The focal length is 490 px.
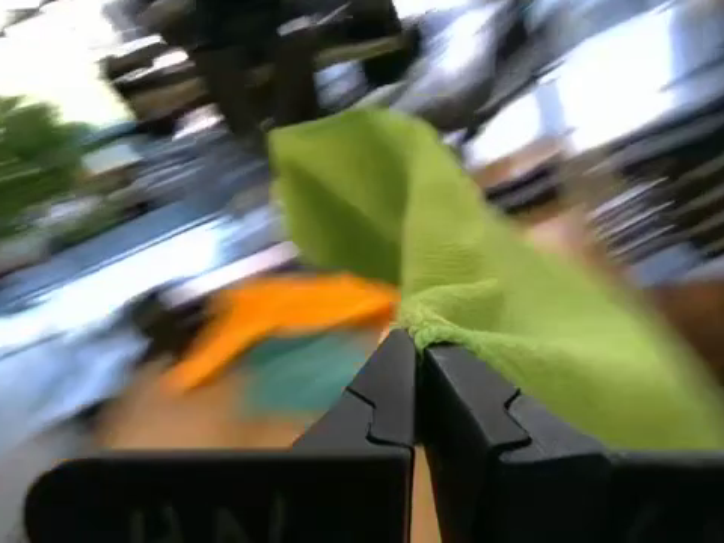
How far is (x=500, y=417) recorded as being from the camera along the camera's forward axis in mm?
66

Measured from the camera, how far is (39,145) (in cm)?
255.6

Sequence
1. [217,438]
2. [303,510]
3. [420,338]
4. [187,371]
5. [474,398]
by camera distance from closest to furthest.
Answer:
[303,510], [474,398], [420,338], [217,438], [187,371]

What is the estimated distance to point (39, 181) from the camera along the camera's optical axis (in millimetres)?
2610

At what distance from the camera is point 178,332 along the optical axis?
2.396 feet

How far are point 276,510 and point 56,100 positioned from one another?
309.2 cm

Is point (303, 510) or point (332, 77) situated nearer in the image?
point (303, 510)

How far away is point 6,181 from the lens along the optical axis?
2584mm

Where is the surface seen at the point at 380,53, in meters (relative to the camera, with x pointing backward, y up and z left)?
(-0.299, 0.133, -0.012)

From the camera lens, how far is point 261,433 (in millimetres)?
562

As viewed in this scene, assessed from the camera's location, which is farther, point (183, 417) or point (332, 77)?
point (183, 417)

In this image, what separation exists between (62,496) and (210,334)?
29.41 inches

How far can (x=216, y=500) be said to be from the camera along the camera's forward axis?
35mm

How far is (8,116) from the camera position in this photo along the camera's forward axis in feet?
8.13

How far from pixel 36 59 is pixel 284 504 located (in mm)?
3121

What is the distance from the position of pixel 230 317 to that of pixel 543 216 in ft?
1.59

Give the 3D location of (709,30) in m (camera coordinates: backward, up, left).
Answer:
(-1.031, 0.517, -0.747)
